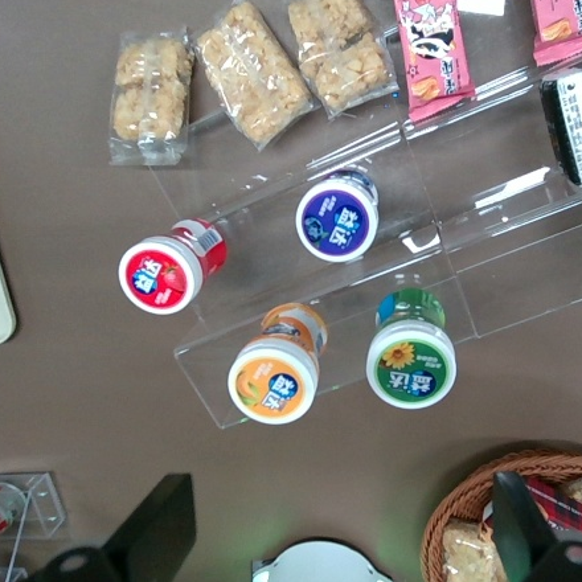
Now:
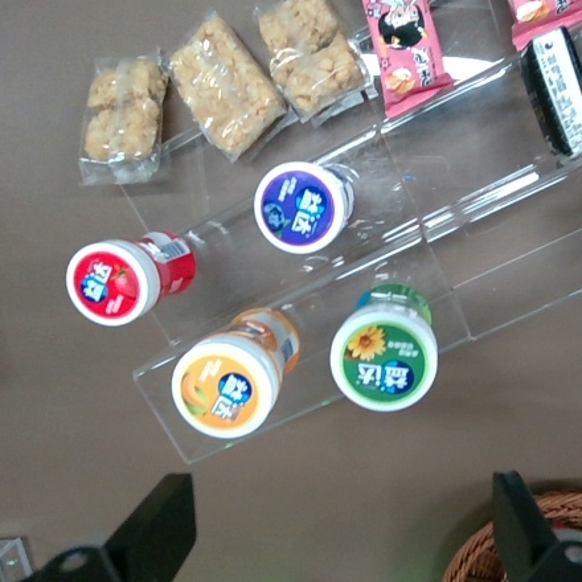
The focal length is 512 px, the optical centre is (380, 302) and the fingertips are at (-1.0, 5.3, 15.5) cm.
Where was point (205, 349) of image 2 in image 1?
[259, 353]
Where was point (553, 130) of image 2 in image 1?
[566, 160]
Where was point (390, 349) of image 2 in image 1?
[418, 361]
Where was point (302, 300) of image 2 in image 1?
[329, 296]
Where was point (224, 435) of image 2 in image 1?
[269, 422]
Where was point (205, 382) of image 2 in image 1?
[258, 380]
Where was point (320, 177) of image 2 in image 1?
[357, 196]
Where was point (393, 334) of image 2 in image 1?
[422, 350]
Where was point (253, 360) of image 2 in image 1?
[299, 363]
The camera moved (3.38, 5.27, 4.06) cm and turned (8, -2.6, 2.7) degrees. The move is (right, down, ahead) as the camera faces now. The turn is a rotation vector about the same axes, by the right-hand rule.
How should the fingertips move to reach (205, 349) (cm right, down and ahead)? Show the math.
In image 1: (259, 353)
Lens distortion: small
With the camera's turn undone = (259, 353) rotated by (-8, 2.6, -2.7) degrees = (285, 431)
Parallax in y = 431 - 349 = 82 px
Pixels from centre = 431 - 302 = 129 px
Depth = (focal length · move down - pixels from centre · move ahead) / parallax = (512 · 5.27 - 129 · 4.06) / 82 = (2698.24 - 523.74) / 82 = 2174.5 / 82 = 26.5 cm
Right of the camera = (x - centre x) · depth / focal length = (205 - 380) · 26.5 / 512 = -9.1 cm
Down from the camera = (y - centre y) · depth / focal length = (349 - 302) · 26.5 / 512 = 2.4 cm
Offset = (right, down, depth) - fingertips = (-9.1, 2.4, 26.5) - (-1.0, 5.3, 15.5) = (-8.1, -2.9, 11.0) cm
Between the fingers? no
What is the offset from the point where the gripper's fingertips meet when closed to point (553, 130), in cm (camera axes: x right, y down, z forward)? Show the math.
In image 1: (566, 160)
Lens distortion: small
With the camera's turn undone = (566, 160) rotated by (-8, 2.6, -2.7) degrees = (582, 224)
Parallax in y = 224 - 130 = 94 px
Pixels from centre = 224 - 302 = -78 px
Depth = (focal length · move down - pixels from centre · move ahead) / parallax = (512 · 5.27 - (-78) · 4.06) / 94 = (2698.24 - (-316.68)) / 94 = 3014.92 / 94 = 32.1 cm
Right of the camera ≈ 11.0 cm
Down from the camera ≈ -10.9 cm
Offset = (right, down, depth) - fingertips = (11.0, -10.9, 32.1) - (-1.0, 5.3, 15.5) = (12.0, -16.2, 16.6) cm
Between the fingers? no
